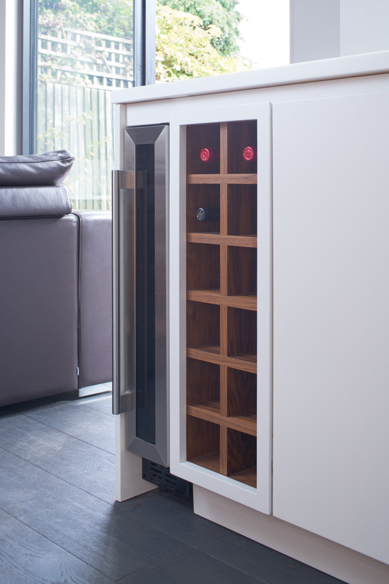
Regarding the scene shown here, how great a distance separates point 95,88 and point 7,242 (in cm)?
192

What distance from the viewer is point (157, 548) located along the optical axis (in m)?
1.34

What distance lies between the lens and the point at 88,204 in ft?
12.6

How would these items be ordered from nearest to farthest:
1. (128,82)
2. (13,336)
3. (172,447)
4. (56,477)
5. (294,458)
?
(294,458)
(172,447)
(56,477)
(13,336)
(128,82)

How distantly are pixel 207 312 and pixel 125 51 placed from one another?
2.46 meters

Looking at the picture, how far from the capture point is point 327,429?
3.69 ft

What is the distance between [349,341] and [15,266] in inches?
57.3

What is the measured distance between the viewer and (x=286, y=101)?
1.15 meters

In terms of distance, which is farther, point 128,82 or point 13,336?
point 128,82

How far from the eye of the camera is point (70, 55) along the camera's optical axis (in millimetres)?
3949

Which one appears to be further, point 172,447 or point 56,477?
point 56,477

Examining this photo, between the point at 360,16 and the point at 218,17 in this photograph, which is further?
the point at 218,17

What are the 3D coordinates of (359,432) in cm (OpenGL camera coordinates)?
(28, -24, -108)

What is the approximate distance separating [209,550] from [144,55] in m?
2.68

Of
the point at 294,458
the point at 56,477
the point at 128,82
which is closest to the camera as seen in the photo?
the point at 294,458

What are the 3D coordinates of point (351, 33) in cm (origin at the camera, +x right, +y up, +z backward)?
(37, 61, -147)

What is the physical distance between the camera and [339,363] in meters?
1.10

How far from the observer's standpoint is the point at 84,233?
2.38 meters

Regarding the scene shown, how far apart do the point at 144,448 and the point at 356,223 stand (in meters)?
0.79

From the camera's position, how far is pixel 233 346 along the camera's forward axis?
4.45 ft

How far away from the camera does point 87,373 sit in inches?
95.9

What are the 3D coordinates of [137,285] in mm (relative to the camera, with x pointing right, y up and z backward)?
(-137, 15, -1501)

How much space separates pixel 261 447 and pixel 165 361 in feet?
1.07
